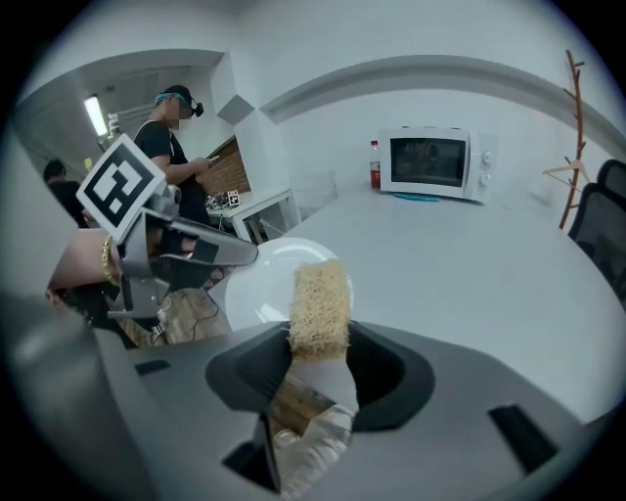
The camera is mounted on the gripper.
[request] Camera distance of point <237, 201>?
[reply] ~85.8 cm
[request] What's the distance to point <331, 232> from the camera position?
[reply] ~35.6 cm
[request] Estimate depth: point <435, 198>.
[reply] ~44.0 cm
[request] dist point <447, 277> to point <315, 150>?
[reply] ~121.3 cm
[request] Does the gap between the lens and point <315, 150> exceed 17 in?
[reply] Yes
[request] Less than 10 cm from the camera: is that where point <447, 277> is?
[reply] No
